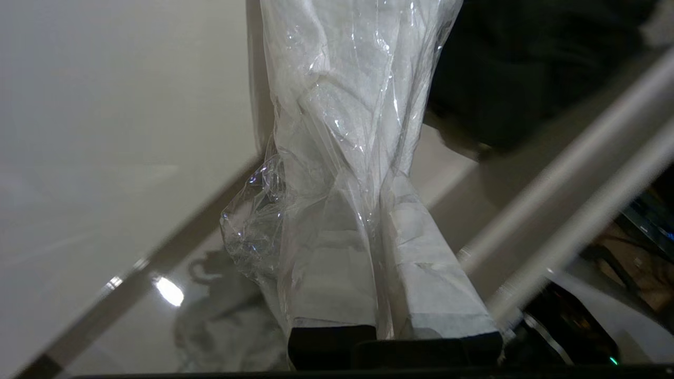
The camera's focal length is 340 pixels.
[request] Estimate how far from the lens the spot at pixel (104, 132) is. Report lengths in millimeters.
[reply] About 227 mm from the camera.
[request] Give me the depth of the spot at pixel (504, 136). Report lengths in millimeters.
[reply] 401 mm, roughly.
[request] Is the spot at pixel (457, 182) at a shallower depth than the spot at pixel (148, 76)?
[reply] no
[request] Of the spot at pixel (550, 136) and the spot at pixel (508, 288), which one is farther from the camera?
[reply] That would be the spot at pixel (550, 136).
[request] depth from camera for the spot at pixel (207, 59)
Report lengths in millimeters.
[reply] Around 235 mm.
